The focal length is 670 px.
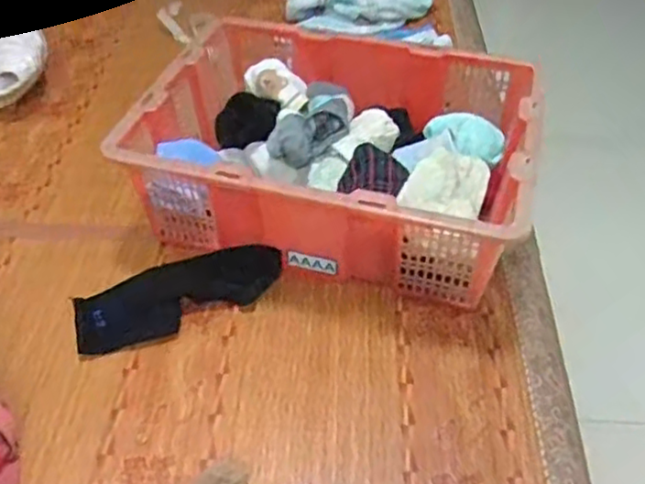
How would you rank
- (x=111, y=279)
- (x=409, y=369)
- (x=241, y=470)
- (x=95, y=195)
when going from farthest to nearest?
(x=95, y=195) → (x=111, y=279) → (x=409, y=369) → (x=241, y=470)

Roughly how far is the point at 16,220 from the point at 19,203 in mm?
30

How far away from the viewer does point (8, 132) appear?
3.265 ft

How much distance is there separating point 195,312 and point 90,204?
245 millimetres

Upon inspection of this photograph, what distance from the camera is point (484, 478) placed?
643mm

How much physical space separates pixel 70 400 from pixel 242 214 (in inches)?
10.48

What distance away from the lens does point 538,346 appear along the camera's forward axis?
0.747 metres

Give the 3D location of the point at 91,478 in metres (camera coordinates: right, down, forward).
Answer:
(-0.220, 0.224, 0.638)

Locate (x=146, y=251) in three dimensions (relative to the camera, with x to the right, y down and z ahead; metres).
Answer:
(-0.217, 0.012, 0.826)

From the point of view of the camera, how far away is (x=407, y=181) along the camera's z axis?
0.761 metres

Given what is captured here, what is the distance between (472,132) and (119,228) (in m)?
0.463

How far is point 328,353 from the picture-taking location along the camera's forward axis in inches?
29.17

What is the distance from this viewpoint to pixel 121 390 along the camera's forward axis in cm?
70.2

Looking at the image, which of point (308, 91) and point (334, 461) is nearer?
point (334, 461)

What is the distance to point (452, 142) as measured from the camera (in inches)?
32.52

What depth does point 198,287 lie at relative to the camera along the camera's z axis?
79.1 cm

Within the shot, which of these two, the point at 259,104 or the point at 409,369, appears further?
the point at 259,104

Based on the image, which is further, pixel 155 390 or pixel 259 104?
pixel 259 104

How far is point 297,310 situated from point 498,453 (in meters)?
0.268

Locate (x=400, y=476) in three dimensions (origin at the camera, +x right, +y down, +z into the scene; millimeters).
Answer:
(75, 225, 645)

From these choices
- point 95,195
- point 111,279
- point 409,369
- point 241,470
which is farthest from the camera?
point 95,195

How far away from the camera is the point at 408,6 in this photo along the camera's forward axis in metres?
1.207

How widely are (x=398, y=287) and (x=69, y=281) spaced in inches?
15.43
